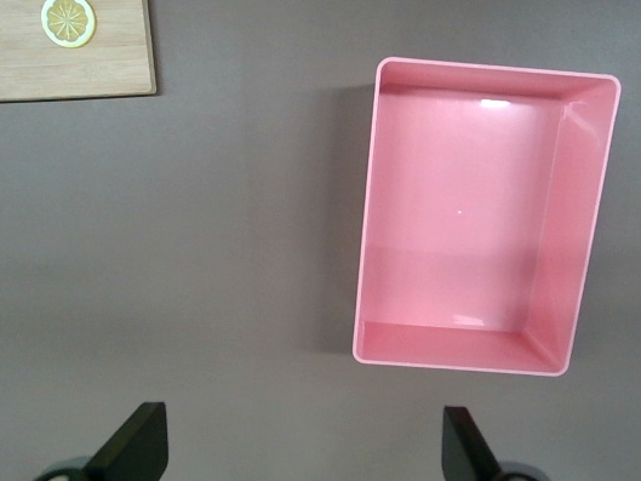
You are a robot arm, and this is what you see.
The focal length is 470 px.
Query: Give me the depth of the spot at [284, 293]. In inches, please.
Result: I'd say 23.9 inches.
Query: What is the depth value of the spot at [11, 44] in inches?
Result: Looks like 21.6 inches.
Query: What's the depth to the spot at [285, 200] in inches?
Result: 23.0 inches.
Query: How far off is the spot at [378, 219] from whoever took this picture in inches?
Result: I'd say 23.0 inches.
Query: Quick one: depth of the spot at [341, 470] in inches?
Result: Estimated at 25.8 inches.
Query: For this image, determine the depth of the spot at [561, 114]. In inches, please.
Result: It's about 21.5 inches away.
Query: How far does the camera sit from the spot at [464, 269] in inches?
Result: 23.3 inches.
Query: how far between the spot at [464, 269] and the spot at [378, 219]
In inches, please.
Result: 5.0 inches
